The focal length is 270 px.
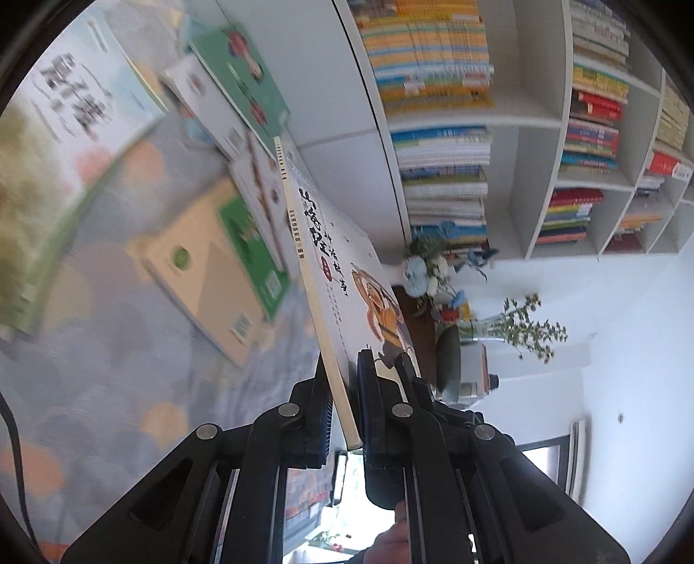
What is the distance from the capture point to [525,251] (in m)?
0.682

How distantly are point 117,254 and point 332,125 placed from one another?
430 millimetres

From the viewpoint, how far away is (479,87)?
344mm

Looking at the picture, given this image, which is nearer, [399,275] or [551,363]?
[399,275]

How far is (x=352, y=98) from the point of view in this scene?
0.379 m

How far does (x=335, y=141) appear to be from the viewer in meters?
0.469

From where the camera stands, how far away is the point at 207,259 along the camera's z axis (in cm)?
24.6

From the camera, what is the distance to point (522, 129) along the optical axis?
0.494 m

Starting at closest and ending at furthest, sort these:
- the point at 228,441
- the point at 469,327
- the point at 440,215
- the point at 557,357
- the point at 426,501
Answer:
the point at 426,501 < the point at 228,441 < the point at 440,215 < the point at 469,327 < the point at 557,357

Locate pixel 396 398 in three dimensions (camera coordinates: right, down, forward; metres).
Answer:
(0.019, 0.040, 0.091)

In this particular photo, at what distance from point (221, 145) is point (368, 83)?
274 mm

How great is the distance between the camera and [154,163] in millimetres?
177

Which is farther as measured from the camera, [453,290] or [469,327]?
[469,327]

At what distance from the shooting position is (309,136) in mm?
462

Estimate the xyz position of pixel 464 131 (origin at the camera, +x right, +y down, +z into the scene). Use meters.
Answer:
(0.246, -0.326, 0.436)

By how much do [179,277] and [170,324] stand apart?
44 mm

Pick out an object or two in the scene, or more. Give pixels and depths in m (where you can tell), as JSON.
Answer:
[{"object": "patterned blue-grey carpet", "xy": [109, 347]}, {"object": "dark wooden cabinet", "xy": [421, 330], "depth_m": 0.740}]

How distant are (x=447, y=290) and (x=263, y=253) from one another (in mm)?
548
